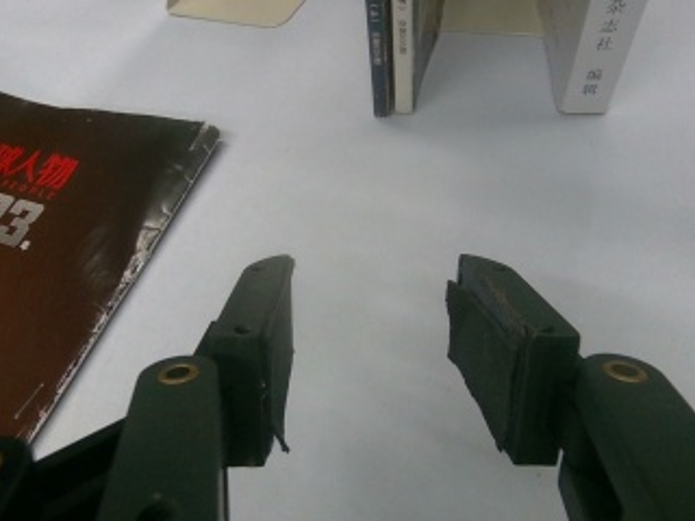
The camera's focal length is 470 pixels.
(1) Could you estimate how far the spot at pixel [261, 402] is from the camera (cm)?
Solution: About 7.3 centimeters.
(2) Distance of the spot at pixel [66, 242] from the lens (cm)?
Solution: About 19.7 centimeters.
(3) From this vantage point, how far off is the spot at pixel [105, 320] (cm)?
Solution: About 17.7 centimeters.
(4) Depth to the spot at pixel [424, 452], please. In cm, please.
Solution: About 13.5 centimeters.
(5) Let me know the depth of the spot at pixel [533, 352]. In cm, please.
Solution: About 7.2 centimeters.
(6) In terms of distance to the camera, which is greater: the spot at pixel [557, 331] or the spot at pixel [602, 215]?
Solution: The spot at pixel [602, 215].
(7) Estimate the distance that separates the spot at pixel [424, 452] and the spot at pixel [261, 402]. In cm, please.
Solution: About 7.8 centimeters.
